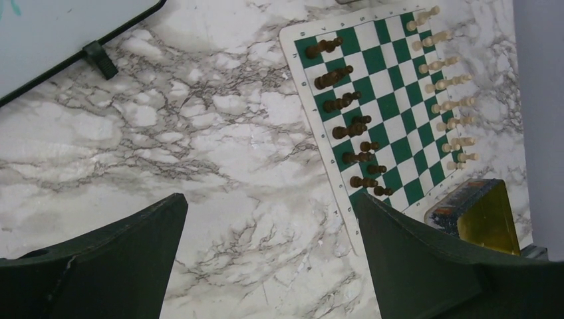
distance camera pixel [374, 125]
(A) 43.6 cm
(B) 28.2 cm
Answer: A
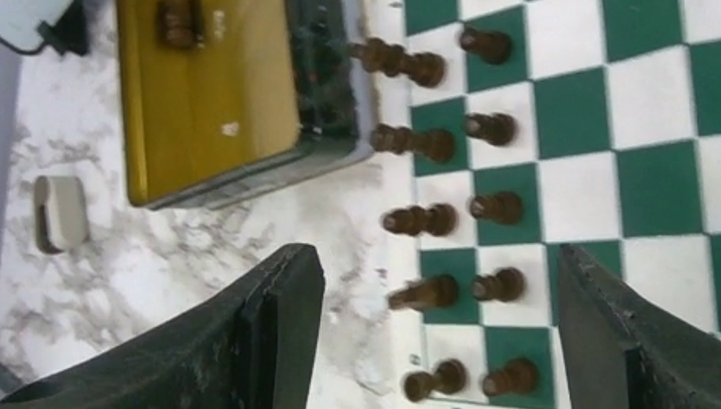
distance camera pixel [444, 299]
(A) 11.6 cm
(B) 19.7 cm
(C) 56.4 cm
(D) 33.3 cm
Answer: D
